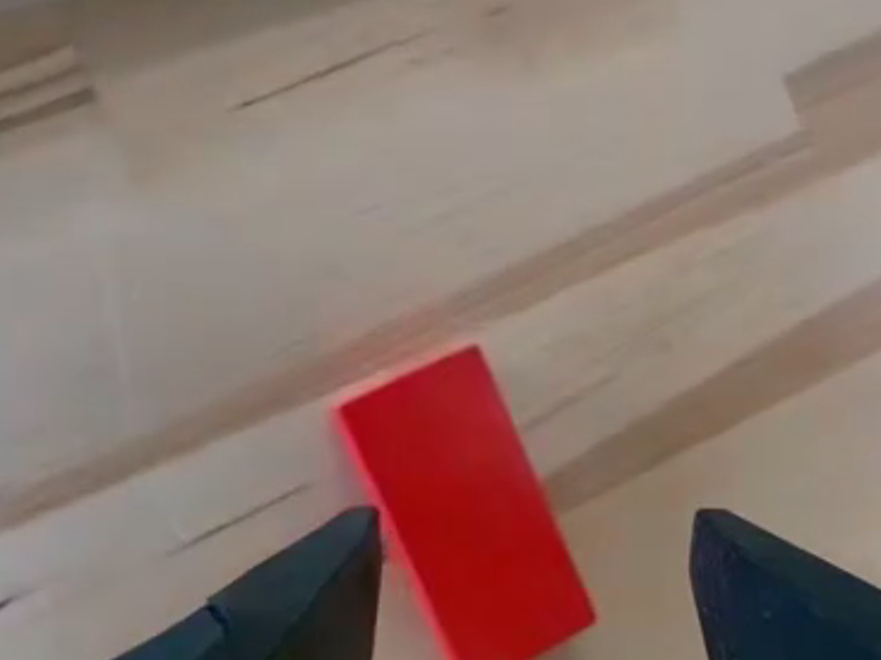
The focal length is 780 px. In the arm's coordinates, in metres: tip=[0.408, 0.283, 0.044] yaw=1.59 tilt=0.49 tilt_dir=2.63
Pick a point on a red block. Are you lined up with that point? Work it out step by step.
Red block: pixel (476, 541)
Spot straight below the gripper: (478, 528)
Error right in the image ≈ 0.000 m
Error up in the image ≈ -0.002 m
Image right, in the arm's axes = (cos(yaw), sin(yaw)) = (cos(1.59), sin(1.59)) = (-0.019, 1.000)
Image up, in the arm's axes = (-sin(yaw), cos(yaw)) = (-1.000, -0.019)
Move = error right × image right + error up × image up = 0.000 × (-0.019, 1.000) + (-0.002) × (-1.000, -0.019) = (0.002, 0.000) m
Goal = tip + move = (0.408, 0.283) + (0.002, 0.000) = (0.410, 0.283) m
Length of the move = √(0.002² + 0.000²) = 0.002 m
Lined up (within 0.02 m)? 0.002 < 0.02, so yes
